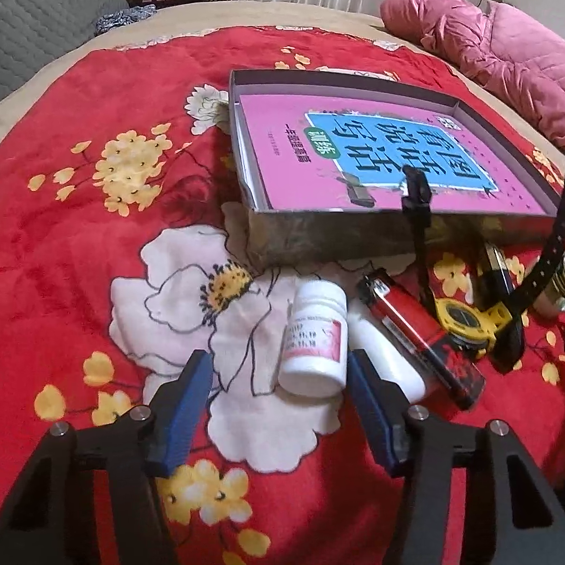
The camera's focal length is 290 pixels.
> If you measured the white pill bottle with a tape, what would you get along its longest side?
5.1 cm
> The white pill bottle — how wide is it in reality?
2.6 cm
> How far back from the lens is the white pill bottle?
10.9 cm
